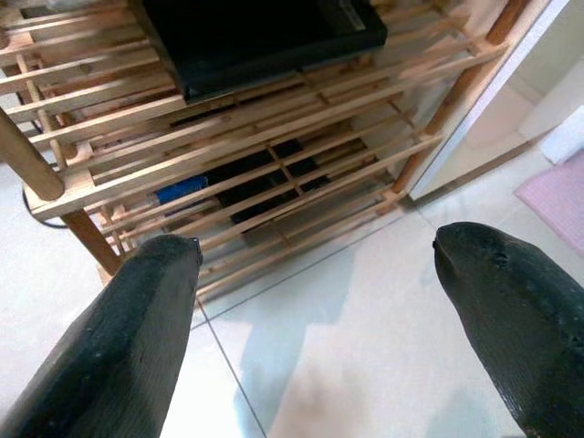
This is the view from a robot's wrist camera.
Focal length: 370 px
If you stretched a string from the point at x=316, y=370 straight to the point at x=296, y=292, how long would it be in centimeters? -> Around 15.6 cm
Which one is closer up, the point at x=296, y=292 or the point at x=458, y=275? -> The point at x=458, y=275
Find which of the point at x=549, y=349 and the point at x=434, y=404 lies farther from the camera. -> The point at x=434, y=404
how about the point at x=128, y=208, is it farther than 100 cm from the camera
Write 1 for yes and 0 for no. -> 0
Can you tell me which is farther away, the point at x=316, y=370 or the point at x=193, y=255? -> The point at x=316, y=370
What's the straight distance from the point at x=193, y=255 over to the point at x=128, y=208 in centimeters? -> Around 68.5 cm
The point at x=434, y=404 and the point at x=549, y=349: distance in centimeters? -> Around 74.7 cm
